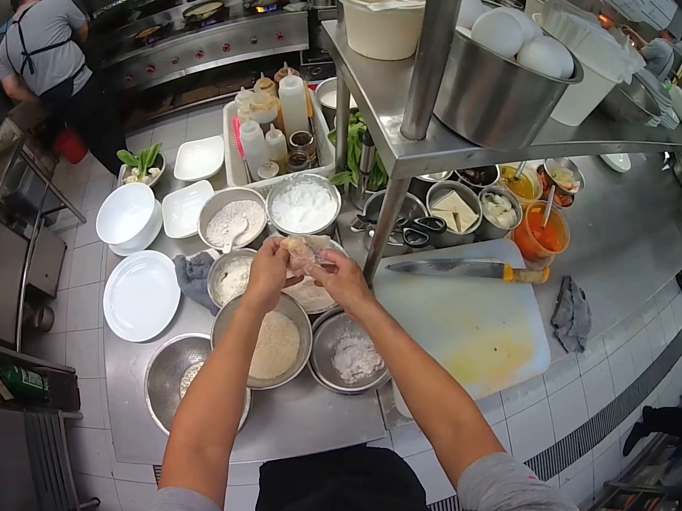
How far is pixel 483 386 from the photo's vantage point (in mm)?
578

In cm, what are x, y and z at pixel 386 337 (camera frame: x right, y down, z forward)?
(6.9, 12.1, 45.3)

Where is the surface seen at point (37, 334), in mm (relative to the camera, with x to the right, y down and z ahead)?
(-1920, 532, 1262)

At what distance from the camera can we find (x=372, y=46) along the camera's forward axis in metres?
0.324

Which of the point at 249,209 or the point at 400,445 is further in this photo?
the point at 400,445

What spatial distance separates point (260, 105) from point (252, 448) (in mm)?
742

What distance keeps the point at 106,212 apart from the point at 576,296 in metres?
1.254

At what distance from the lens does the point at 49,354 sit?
1.269 meters

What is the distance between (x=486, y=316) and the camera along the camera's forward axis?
2.088 ft

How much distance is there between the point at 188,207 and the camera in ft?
2.425

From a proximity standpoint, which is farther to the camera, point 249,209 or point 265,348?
point 249,209

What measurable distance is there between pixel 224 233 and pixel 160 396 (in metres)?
0.389

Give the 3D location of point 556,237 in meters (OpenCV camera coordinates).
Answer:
(0.585, -0.046, 0.705)

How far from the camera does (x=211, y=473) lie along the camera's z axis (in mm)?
262

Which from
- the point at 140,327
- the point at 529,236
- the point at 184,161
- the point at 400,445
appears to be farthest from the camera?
the point at 400,445

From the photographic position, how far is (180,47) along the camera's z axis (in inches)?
58.53

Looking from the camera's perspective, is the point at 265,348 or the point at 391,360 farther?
the point at 265,348

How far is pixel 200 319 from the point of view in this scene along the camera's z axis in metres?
0.666

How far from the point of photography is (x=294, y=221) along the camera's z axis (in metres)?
0.711

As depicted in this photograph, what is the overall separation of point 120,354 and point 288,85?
0.779 metres

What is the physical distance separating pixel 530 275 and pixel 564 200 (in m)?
0.317

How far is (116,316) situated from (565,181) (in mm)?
1291

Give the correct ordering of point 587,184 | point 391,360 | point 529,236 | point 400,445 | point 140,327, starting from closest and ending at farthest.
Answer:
1. point 391,360
2. point 140,327
3. point 529,236
4. point 587,184
5. point 400,445
